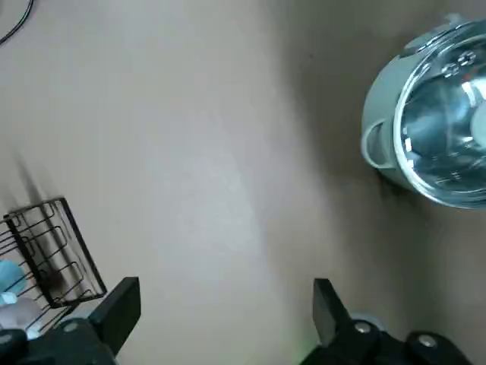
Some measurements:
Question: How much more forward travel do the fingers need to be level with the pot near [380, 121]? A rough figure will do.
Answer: approximately 11 inches

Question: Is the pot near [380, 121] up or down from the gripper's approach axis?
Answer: up

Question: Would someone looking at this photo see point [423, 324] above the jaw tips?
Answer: no

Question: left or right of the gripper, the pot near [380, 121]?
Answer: right

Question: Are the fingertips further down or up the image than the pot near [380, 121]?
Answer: down

